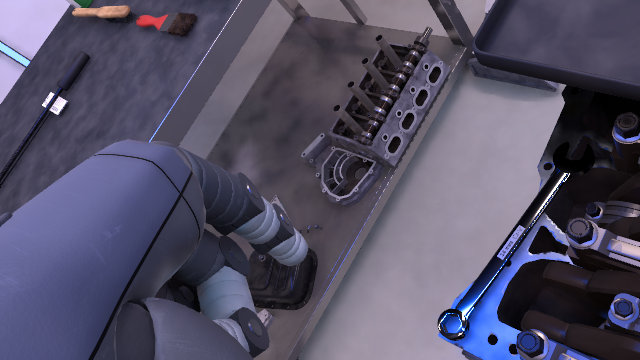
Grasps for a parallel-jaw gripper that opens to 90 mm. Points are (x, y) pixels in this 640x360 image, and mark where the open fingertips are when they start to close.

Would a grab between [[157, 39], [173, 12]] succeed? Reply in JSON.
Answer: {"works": true}

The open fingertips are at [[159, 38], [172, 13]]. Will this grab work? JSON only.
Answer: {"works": true}

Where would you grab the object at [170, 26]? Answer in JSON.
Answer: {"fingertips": [[158, 39], [177, 11]]}

